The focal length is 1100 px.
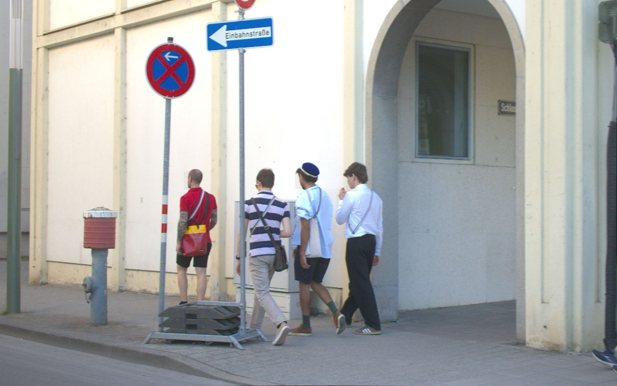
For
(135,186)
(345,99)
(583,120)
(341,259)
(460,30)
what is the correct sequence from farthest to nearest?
(135,186)
(460,30)
(345,99)
(341,259)
(583,120)

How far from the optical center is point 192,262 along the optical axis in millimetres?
13720

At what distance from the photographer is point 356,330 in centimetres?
1136

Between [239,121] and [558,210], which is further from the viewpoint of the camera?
[239,121]

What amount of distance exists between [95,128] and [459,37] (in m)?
6.90

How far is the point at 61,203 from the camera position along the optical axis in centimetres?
1921

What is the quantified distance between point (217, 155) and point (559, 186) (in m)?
6.16

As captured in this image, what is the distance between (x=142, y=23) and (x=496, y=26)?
5.55m

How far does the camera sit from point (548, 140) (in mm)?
10493

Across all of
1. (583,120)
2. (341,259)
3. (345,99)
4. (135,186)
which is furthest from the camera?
(135,186)

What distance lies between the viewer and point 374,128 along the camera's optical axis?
1267 centimetres

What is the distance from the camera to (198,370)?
10.2 m

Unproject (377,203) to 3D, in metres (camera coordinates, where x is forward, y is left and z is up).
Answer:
(11.78, -0.76, -0.15)

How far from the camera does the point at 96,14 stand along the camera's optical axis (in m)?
18.2

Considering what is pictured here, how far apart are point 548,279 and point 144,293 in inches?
309

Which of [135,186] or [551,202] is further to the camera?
[135,186]

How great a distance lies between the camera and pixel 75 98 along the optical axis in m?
18.8

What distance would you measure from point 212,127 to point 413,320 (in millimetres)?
4323

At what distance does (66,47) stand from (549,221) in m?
11.1

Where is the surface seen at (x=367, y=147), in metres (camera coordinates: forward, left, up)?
(12.66, -0.70, 0.48)

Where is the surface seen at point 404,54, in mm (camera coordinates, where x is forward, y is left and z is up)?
(12619, -1124, 1534)

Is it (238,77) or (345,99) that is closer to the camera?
(345,99)

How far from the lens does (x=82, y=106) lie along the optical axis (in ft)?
61.0
